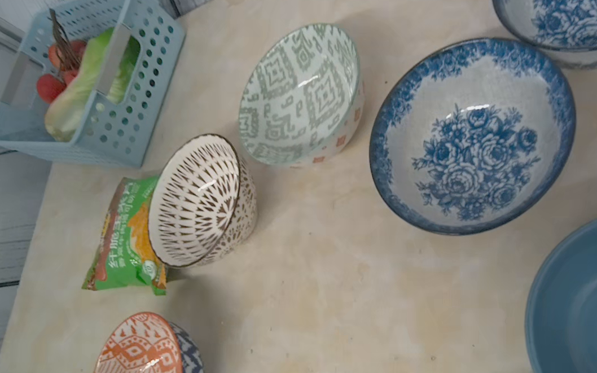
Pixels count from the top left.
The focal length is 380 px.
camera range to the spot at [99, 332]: 46 centimeters.
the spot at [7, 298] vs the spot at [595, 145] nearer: The spot at [595, 145].
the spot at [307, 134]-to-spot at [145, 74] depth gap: 14 centimeters.
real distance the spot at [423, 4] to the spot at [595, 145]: 19 centimeters.
